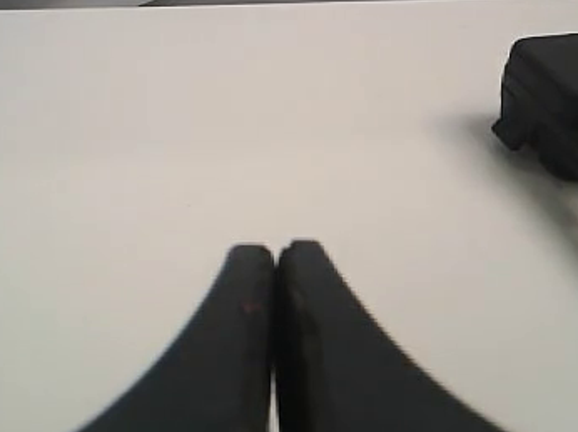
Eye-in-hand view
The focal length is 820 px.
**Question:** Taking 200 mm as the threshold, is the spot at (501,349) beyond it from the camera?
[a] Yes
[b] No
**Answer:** a

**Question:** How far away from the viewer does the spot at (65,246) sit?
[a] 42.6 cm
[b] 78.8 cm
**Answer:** a

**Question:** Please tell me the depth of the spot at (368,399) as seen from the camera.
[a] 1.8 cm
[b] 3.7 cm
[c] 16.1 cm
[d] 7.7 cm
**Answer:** d

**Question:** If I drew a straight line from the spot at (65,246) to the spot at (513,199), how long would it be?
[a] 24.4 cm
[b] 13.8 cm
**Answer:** a

